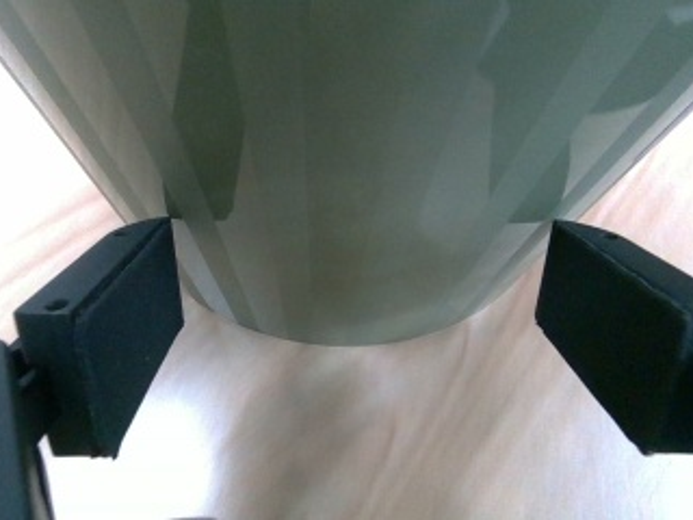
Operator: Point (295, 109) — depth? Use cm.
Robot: 6.8 centimeters.
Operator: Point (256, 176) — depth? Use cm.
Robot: 7.5 centimeters.
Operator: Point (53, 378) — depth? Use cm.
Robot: 6.4 centimeters.
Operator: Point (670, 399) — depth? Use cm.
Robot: 6.9 centimeters.
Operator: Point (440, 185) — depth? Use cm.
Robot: 8.3 centimeters.
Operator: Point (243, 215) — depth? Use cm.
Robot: 8.5 centimeters.
